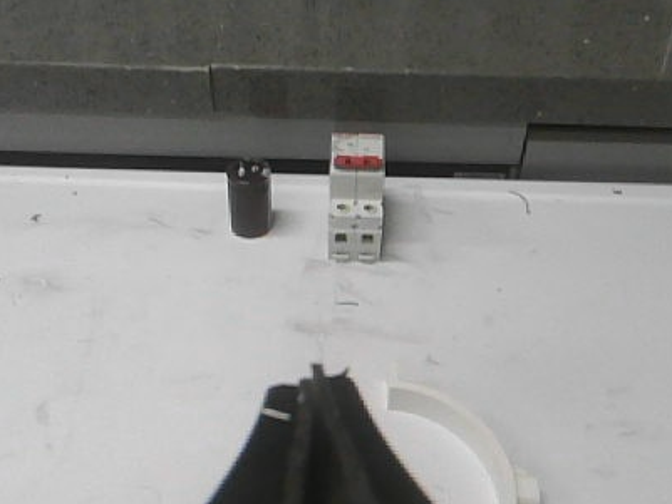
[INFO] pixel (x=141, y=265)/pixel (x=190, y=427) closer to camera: Pixel (x=190, y=427)
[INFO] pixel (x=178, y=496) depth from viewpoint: 42 centimeters
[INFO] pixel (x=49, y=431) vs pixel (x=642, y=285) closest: Pixel (x=49, y=431)
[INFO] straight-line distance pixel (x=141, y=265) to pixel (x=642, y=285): 33 centimeters
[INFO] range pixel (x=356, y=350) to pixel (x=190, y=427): 11 centimeters
